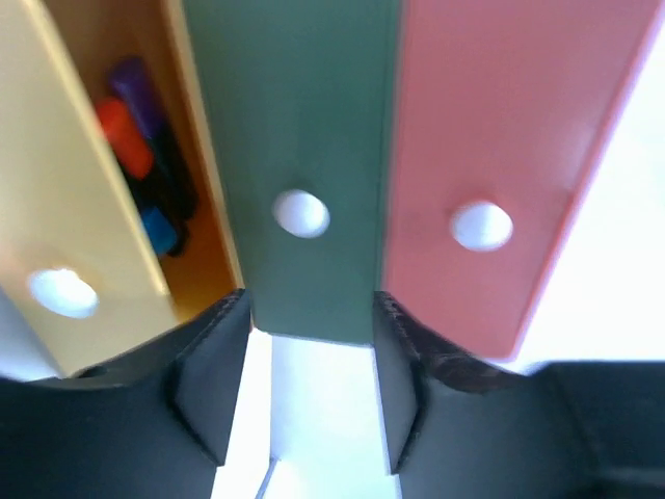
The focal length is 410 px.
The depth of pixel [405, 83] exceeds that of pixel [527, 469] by 4 in.
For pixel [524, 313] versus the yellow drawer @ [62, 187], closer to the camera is the yellow drawer @ [62, 187].
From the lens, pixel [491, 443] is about 2 in away.
